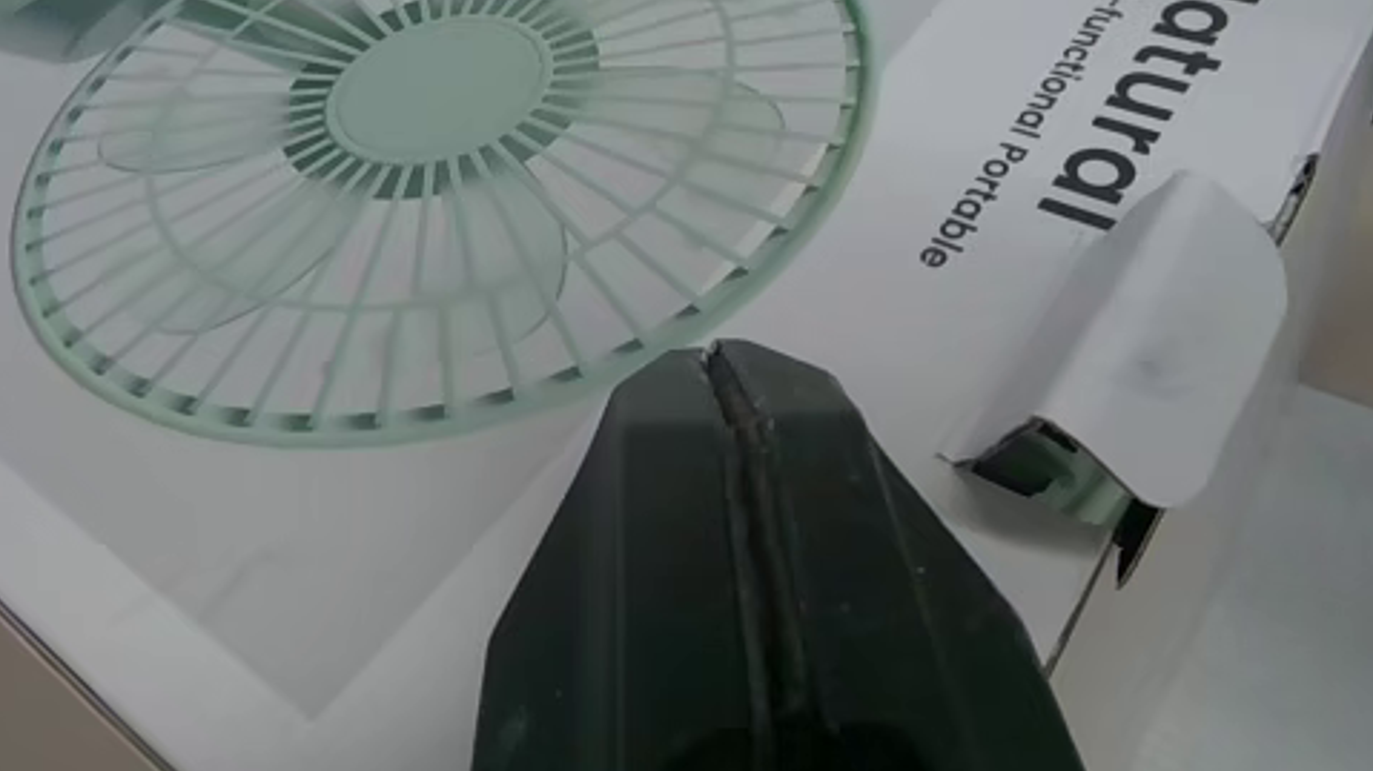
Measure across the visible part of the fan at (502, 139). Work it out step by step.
Physical span: about 10.5 cm
Opposite edges: (19, 282), (863, 34)
Apparent span = sqrt((863 - 19)^2 + (282 - 34)^2) = 880 px
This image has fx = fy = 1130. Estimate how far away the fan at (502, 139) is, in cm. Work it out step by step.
Distance from the camera = focal length * physical span / apparent span = 1130 * 10.5 / 880 = 13.5 cm
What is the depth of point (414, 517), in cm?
10.2
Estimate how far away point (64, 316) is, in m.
0.125
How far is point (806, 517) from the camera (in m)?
0.070
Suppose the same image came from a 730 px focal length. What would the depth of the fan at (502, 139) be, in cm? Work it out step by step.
Distance from the camera = focal length * physical span / apparent span = 730 * 10.5 / 880 = 8.7 cm
